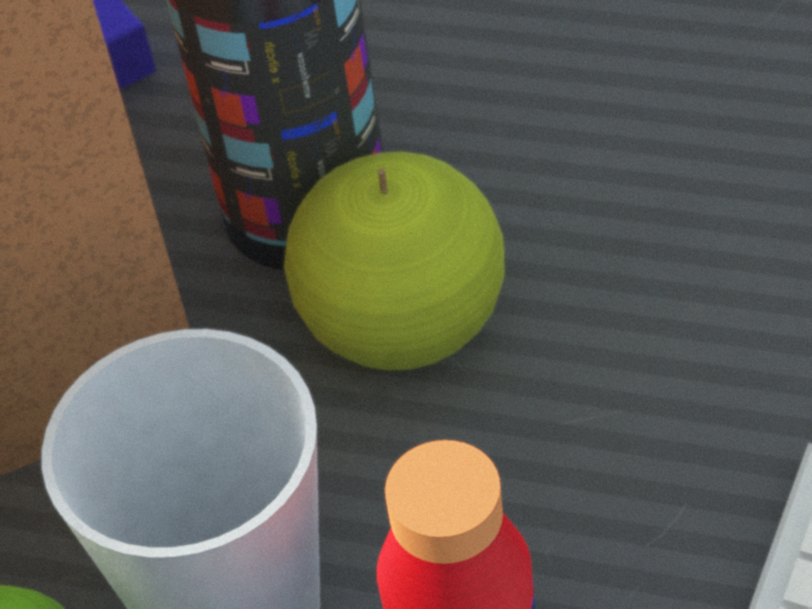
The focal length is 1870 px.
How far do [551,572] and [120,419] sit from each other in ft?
0.500

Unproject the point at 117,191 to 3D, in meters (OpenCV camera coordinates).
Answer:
(-0.091, -0.036, 0.593)

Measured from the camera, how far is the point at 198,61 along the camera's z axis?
0.641m

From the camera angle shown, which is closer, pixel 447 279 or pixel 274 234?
pixel 447 279

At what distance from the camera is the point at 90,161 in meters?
0.579

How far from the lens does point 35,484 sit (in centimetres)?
66.2

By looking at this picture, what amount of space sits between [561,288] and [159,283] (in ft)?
0.511

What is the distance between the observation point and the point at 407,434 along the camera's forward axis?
661 millimetres

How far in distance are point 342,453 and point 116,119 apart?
0.155 m

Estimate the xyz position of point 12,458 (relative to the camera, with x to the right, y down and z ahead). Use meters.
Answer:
(-0.140, 0.054, 0.662)

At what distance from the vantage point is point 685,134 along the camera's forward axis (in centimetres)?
74.0

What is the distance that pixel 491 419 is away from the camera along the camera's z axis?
0.662 metres

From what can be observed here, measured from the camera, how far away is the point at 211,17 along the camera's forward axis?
61.8cm

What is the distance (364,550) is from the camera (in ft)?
2.074

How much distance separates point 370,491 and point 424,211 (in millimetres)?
99

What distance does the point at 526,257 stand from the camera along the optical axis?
708mm

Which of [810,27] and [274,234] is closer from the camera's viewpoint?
[274,234]

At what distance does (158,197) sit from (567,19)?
0.189 meters

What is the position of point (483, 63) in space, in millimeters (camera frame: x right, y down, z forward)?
(32, -101, 777)

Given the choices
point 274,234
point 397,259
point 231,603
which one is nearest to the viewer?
point 231,603

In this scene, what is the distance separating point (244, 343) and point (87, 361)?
10.0 centimetres

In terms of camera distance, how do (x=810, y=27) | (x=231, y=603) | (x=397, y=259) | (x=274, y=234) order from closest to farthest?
(x=231, y=603)
(x=397, y=259)
(x=274, y=234)
(x=810, y=27)

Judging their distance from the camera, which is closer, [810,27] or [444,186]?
[444,186]
